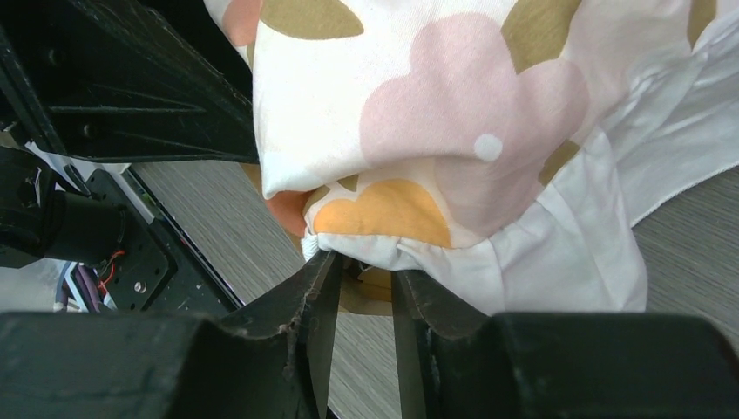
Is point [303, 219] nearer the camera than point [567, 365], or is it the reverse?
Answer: point [567, 365]
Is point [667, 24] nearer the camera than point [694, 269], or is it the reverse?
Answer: point [667, 24]
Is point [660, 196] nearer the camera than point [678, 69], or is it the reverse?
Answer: point [678, 69]
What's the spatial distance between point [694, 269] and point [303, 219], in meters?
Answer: 0.199 m
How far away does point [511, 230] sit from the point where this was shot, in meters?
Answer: 0.111 m
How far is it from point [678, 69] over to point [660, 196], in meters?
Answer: 0.104 m
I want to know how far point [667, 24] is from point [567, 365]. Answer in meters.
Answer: 0.116 m
